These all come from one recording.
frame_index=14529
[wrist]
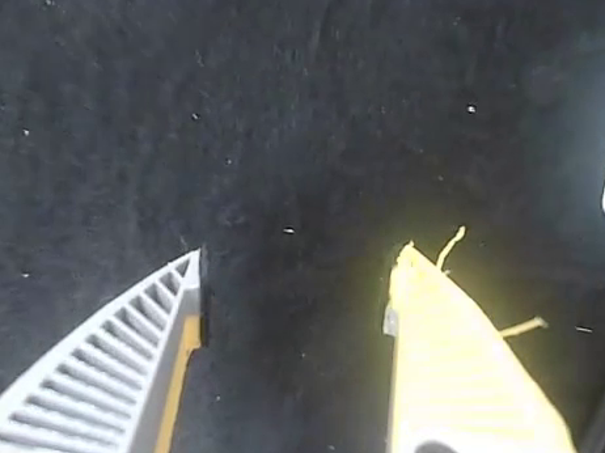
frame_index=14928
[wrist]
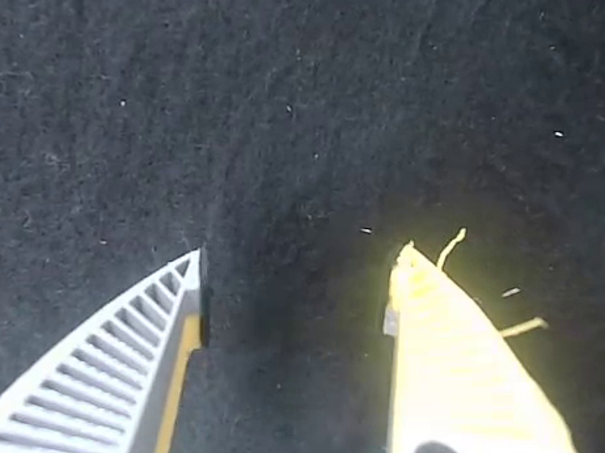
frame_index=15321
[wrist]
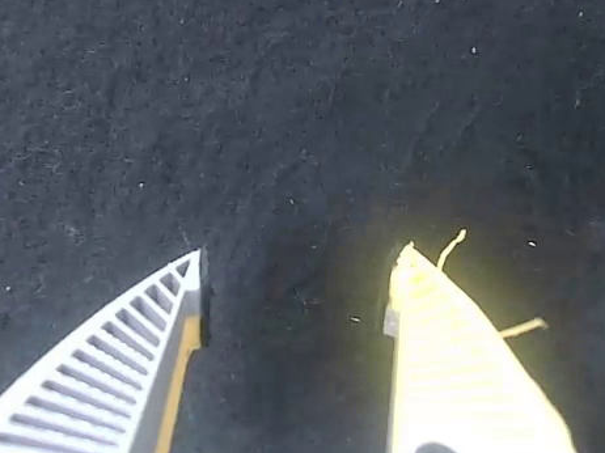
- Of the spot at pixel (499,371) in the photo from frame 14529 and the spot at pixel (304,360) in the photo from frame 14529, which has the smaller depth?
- the spot at pixel (499,371) in the photo from frame 14529
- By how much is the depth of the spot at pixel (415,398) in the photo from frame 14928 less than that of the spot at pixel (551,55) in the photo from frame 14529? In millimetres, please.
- 55mm
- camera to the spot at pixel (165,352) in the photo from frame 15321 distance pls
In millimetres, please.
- roughly 96mm
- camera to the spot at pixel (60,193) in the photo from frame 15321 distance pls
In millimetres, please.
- roughly 157mm
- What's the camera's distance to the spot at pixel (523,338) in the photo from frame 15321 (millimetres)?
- roughly 164mm
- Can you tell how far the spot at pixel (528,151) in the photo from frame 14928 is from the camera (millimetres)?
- roughly 149mm
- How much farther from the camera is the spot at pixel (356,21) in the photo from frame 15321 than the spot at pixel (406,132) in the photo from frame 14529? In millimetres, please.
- 23mm
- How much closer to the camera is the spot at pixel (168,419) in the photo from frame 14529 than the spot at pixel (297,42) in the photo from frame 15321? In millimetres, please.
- 67mm
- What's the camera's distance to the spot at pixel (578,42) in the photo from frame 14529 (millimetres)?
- roughly 146mm
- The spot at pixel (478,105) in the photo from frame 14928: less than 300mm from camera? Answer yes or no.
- yes
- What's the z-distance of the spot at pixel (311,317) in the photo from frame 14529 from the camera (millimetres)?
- roughly 145mm
